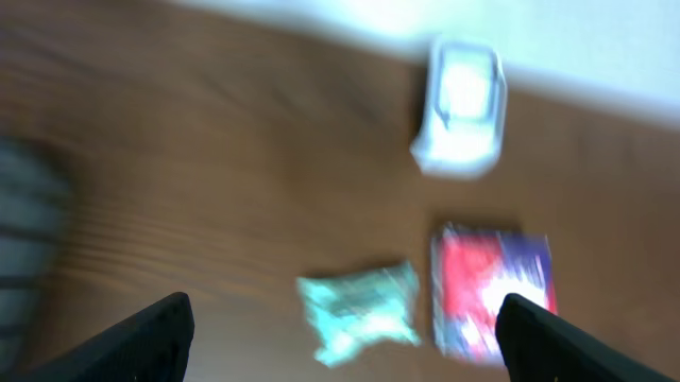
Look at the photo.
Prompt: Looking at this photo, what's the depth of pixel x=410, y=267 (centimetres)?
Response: 39.4 centimetres

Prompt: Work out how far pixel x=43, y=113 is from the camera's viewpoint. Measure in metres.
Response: 0.349 metres

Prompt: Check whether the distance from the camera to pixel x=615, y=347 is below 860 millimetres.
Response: yes

